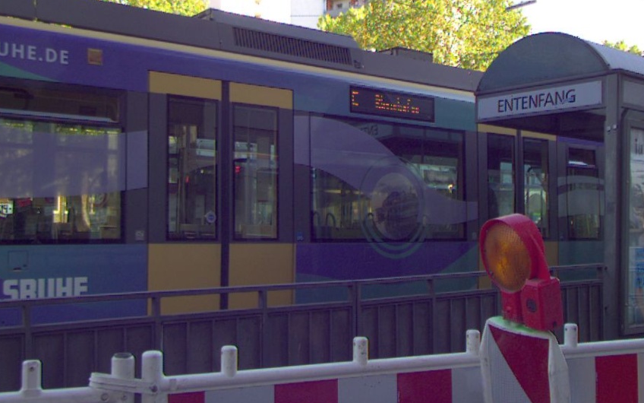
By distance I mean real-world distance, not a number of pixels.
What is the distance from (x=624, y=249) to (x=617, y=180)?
24.1 inches

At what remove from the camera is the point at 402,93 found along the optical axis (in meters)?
8.32

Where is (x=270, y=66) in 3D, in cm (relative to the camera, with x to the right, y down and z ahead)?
(-50, -126, 727)

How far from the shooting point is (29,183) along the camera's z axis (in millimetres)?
5819

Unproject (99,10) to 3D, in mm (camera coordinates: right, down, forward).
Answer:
(-1943, -1599, 6454)

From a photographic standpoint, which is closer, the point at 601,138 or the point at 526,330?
the point at 526,330

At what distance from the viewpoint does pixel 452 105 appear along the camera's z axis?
28.8 ft

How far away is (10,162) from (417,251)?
445 centimetres

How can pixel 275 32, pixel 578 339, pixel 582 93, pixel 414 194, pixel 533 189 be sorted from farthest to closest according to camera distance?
pixel 533 189 > pixel 414 194 > pixel 275 32 > pixel 582 93 > pixel 578 339

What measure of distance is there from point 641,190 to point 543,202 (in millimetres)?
2691

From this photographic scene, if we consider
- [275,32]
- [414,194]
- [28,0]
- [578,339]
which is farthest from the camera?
[414,194]

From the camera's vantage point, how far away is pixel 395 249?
8.17 m

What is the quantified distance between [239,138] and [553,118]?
3831 millimetres

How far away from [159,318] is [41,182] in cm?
150

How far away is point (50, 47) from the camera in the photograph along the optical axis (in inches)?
234

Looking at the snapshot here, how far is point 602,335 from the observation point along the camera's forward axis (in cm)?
674

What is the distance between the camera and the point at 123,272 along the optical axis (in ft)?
20.5

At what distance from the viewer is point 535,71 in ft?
24.2

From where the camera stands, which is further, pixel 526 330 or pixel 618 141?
pixel 618 141

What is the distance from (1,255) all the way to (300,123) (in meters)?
3.09

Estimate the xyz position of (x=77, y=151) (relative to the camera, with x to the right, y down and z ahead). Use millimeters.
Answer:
(-1998, -392, 6052)

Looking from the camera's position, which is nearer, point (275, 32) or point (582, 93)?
point (582, 93)

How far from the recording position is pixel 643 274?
712 cm
